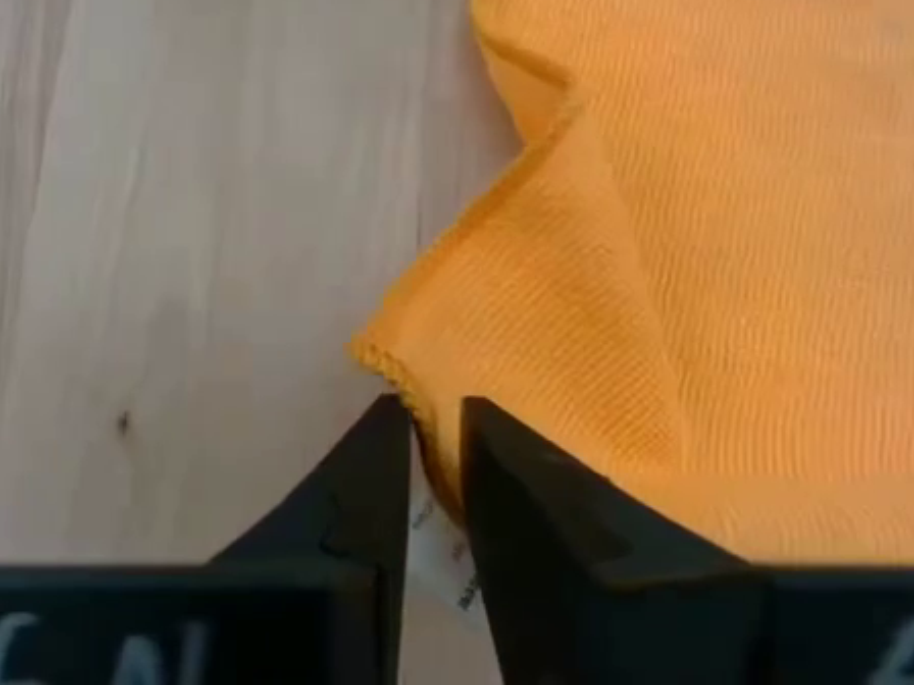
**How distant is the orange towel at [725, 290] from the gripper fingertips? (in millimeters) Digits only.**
77

